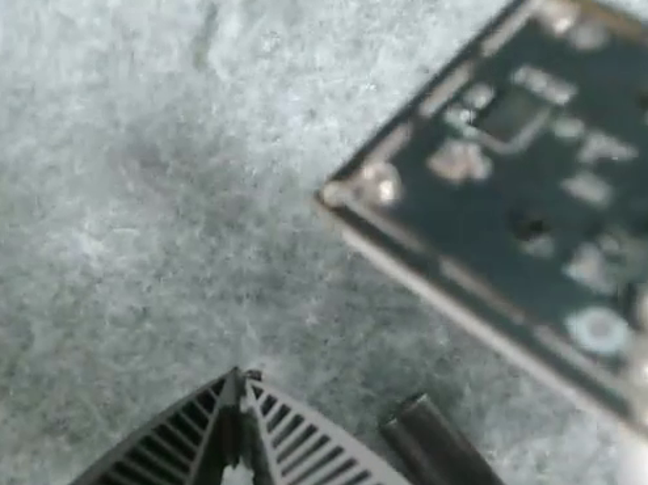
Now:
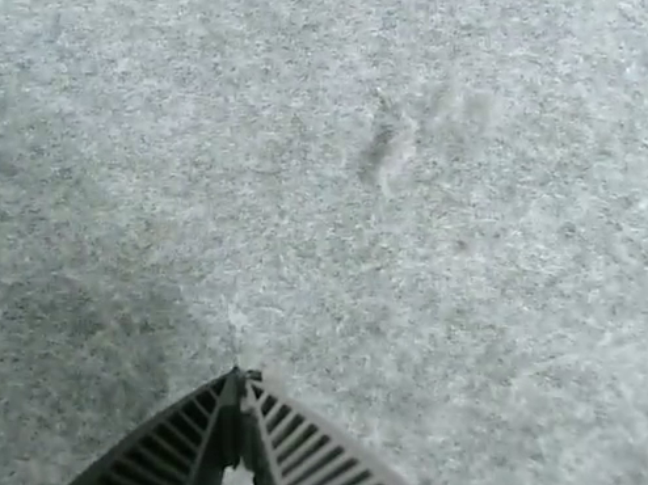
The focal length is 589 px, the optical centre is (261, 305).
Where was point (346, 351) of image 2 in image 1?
[211, 255]
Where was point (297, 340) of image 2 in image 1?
[158, 255]
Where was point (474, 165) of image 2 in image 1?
[315, 26]
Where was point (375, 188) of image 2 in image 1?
[214, 75]
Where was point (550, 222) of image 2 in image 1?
[402, 68]
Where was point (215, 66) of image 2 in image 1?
out of view
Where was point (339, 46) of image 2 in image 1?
out of view
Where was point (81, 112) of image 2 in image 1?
out of view
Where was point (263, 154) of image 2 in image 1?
[86, 66]
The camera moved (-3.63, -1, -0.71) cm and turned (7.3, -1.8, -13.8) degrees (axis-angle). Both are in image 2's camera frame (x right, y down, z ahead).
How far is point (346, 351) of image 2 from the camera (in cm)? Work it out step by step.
In image 1: (211, 255)
Lens distortion: small
With the camera's turn undone = (211, 255) rotated by (-7.3, 1.8, 13.8) degrees = (234, 321)
Shift in x = 234 - 346 = -112 px
Pixels from centre = 234 - 261 = -27 px
Depth = (focal length * move right - pixels from centre * move ahead) / shift = (589 * (-3.63) - (-27) * (-0.71)) / (-112) = (-2138.07 - 19.17) / (-112) = -2157.24 / (-112) = 19.3 cm
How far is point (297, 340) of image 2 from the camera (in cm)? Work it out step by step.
In image 1: (158, 255)
Lens distortion: small
With the camera's turn undone = (158, 255) rotated by (-7.3, 1.8, 13.8) degrees = (183, 309)
Shift in x = 183 - 297 = -114 px
Pixels from centre = 183 - 261 = -78 px
Depth = (focal length * move right - pixels from centre * move ahead) / shift = (589 * (-3.63) - (-78) * (-0.71)) / (-114) = (-2138.07 - 55.38) / (-114) = -2193.45 / (-114) = 19.2 cm
